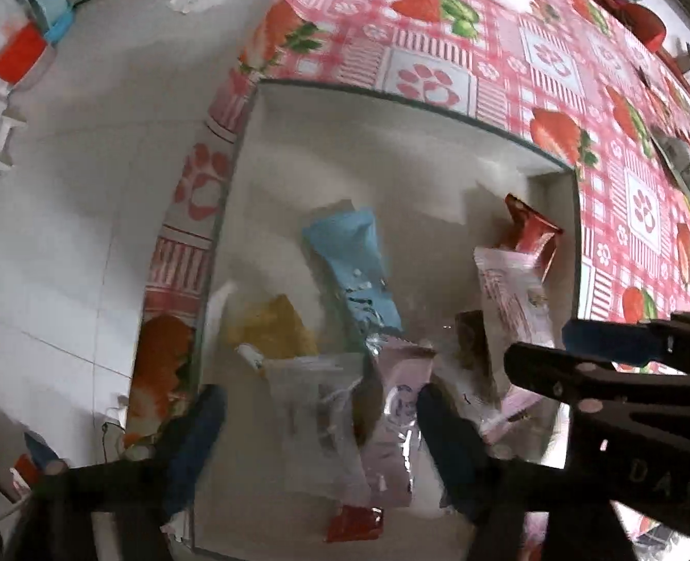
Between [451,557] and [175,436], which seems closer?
[175,436]

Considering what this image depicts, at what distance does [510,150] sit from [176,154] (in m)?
0.672

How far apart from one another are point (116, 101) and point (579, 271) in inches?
39.59

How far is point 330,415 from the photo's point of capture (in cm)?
14.6

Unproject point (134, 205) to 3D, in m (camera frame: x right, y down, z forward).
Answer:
(-0.467, -0.179, 0.589)

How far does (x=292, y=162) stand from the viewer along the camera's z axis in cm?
17.0

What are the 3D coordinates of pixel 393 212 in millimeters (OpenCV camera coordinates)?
(27, -38, 173)

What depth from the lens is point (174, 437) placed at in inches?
3.22

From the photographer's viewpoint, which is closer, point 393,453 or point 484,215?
point 393,453

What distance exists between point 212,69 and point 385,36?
649mm

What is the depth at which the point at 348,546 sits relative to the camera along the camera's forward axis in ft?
0.505

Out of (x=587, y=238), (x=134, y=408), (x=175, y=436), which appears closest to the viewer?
(x=175, y=436)

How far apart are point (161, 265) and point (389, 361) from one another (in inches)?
4.83

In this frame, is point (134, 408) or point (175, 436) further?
point (134, 408)

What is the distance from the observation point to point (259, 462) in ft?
0.508

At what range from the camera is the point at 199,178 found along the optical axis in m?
0.150

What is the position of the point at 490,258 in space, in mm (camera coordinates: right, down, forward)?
(77, -12, 154)

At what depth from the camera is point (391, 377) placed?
0.469ft

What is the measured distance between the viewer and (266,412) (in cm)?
15.7

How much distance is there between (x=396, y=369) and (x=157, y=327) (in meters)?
0.122

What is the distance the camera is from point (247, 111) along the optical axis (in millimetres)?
143

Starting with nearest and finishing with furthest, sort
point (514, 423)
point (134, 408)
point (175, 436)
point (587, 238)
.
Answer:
1. point (175, 436)
2. point (134, 408)
3. point (514, 423)
4. point (587, 238)

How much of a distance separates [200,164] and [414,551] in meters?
0.278
